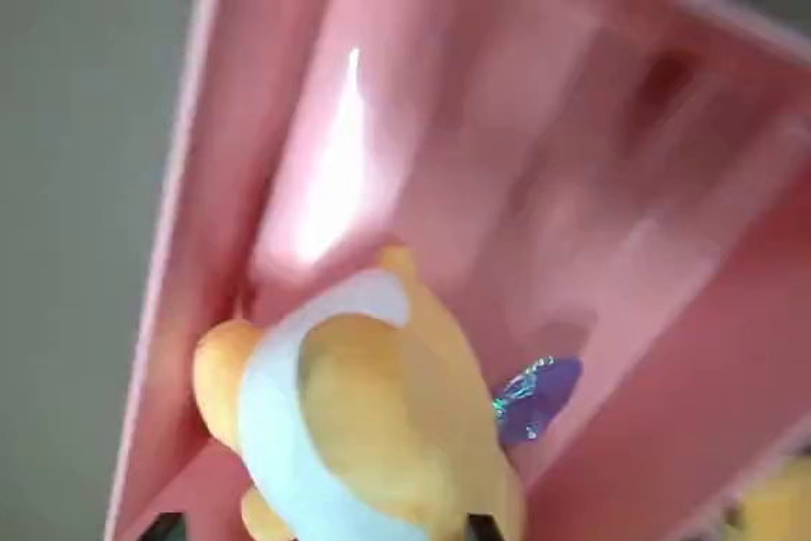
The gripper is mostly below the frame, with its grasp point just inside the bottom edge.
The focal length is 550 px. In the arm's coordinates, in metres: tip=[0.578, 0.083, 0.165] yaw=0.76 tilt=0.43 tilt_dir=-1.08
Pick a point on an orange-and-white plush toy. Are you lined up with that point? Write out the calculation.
Orange-and-white plush toy: at (370, 442)
Going straight down, the gripper lands at: (338, 487)
Error right in the picture ≈ 0.009 m
Error up in the picture ≈ 0.014 m
Picture right, in the arm's axes = (cos(yaw), sin(yaw)) = (cos(0.76), sin(0.76)) = (0.725, 0.689)
Picture up, in the arm's axes = (-sin(yaw), cos(yaw)) = (-0.689, 0.725)
Move = error right * picture right + error up * picture up = 0.009 * (0.725, 0.689) + 0.014 * (-0.689, 0.725) = (-0.003, 0.016) m
New position = tip + move = (0.578, 0.083) + (-0.003, 0.016) = (0.575, 0.099) m
Length of the move = sqrt((-0.003)^2 + 0.016^2) = 0.016 m
Lined up (within 0.02 m)? 0.016 < 0.02, so yes
